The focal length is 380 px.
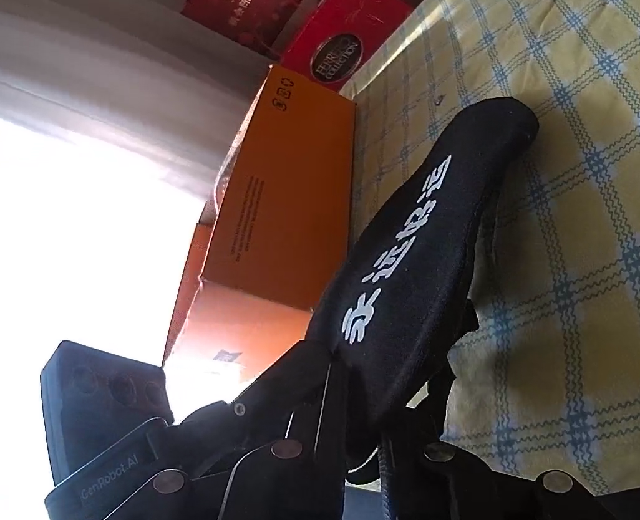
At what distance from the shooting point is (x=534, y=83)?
164 mm

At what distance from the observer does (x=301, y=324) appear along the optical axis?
0.245 metres

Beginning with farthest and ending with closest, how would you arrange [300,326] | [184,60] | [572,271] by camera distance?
[184,60], [300,326], [572,271]

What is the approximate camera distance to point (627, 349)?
0.088 m

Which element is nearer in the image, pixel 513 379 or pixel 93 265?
pixel 513 379

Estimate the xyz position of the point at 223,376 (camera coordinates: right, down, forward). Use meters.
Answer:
(-0.099, 0.115, 0.364)

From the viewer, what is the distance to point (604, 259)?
0.107m

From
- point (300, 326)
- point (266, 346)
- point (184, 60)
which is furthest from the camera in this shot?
point (184, 60)

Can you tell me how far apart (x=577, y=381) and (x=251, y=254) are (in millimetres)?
187

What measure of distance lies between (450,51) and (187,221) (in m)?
0.447

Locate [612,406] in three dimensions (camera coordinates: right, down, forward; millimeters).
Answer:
(88, 44, 85)

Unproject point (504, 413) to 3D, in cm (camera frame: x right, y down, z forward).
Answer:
(6.7, 5.7, 12.1)

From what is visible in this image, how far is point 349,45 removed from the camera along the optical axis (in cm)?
59.9

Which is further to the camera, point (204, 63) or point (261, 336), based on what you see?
point (204, 63)

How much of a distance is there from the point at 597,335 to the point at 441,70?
0.229 meters

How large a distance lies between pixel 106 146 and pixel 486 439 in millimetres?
562

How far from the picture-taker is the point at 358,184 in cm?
30.6

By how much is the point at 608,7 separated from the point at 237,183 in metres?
0.251

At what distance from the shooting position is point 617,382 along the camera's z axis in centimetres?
8.6

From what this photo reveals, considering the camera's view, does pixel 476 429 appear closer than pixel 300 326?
Yes

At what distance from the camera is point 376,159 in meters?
0.296

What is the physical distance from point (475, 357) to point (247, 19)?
74.6 cm

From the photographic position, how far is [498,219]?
0.162m
